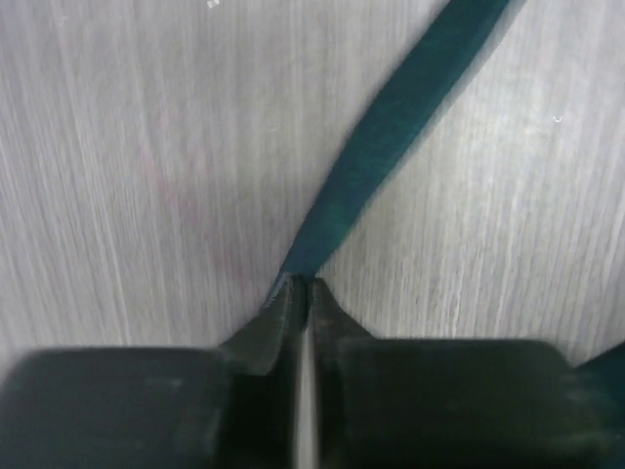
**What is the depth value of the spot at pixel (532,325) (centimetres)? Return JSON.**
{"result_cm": 16}

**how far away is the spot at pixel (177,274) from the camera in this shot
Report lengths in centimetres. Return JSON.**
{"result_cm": 18}

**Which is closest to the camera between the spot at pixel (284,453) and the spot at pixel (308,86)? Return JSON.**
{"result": "spot at pixel (284,453)"}

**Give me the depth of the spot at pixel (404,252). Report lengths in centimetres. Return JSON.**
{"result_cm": 16}

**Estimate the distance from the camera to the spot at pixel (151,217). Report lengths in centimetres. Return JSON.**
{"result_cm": 17}

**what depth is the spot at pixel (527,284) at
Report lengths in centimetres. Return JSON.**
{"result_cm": 15}

